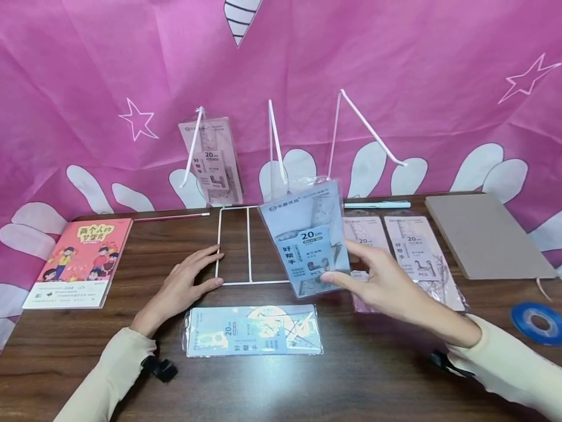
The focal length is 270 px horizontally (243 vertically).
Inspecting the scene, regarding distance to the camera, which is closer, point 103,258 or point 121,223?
point 103,258

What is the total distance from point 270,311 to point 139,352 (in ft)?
0.718

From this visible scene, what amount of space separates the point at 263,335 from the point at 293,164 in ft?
1.179

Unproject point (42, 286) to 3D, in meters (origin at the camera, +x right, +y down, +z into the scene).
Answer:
(-0.483, 0.171, 0.490)

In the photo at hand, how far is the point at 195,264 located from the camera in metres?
0.496

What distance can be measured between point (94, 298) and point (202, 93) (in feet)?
1.508

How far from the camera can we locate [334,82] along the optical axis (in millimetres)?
440

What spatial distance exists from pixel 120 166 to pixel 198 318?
1.161 feet

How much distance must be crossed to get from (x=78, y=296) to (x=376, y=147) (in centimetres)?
66.5

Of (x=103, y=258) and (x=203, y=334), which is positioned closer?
(x=203, y=334)

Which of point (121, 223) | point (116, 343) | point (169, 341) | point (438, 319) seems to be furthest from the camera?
point (121, 223)

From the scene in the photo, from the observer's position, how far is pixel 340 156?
0.555 meters

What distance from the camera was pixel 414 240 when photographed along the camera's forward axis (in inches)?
22.64

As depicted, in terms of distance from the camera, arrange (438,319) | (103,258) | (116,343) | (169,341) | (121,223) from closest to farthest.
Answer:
(438,319)
(116,343)
(169,341)
(103,258)
(121,223)

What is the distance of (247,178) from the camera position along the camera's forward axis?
0.573 meters

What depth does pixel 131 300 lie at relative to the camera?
490 millimetres

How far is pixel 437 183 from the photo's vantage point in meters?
0.649

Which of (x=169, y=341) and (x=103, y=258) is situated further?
(x=103, y=258)

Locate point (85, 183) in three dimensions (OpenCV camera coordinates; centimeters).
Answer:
(-42.8, -6.7, 54.3)

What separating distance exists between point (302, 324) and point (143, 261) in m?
0.351

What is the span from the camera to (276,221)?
0.298 metres

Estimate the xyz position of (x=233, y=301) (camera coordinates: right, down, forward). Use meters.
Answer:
(-0.088, 0.188, 0.496)

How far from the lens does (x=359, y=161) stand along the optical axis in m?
0.582
